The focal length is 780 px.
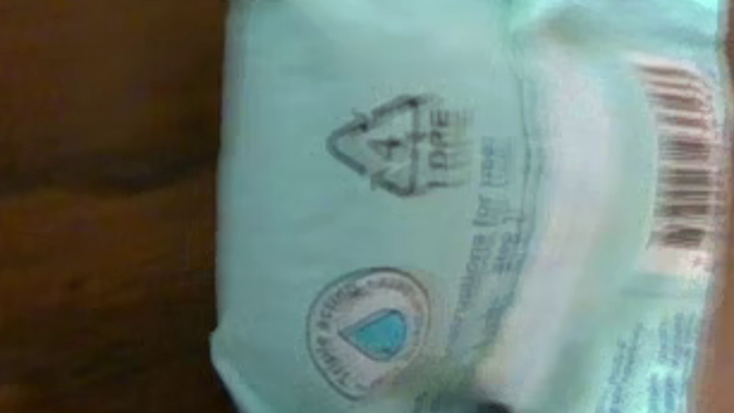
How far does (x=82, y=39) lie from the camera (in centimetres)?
8.5

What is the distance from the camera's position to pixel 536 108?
0.086m

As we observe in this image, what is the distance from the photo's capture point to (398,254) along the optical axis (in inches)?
3.11

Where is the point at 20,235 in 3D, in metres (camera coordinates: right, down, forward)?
(-0.038, 0.003, 0.085)

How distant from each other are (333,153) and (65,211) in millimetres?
32

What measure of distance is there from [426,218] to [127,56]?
0.039 metres

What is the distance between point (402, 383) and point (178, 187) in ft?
0.116

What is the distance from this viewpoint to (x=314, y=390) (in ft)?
0.258

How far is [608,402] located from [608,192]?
0.027 metres

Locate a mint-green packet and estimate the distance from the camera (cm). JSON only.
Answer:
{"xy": [443, 227], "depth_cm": 8.0}

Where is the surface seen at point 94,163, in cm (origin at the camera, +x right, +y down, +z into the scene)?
(-3.1, -0.5, 8.7)

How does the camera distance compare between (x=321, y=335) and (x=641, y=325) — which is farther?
(x=641, y=325)

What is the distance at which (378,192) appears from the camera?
7.8 cm

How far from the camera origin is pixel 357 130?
0.255ft

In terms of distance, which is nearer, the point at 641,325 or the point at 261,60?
the point at 261,60

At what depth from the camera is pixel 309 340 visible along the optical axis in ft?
0.256

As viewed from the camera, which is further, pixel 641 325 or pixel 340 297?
pixel 641 325

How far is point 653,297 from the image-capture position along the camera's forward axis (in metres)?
0.100
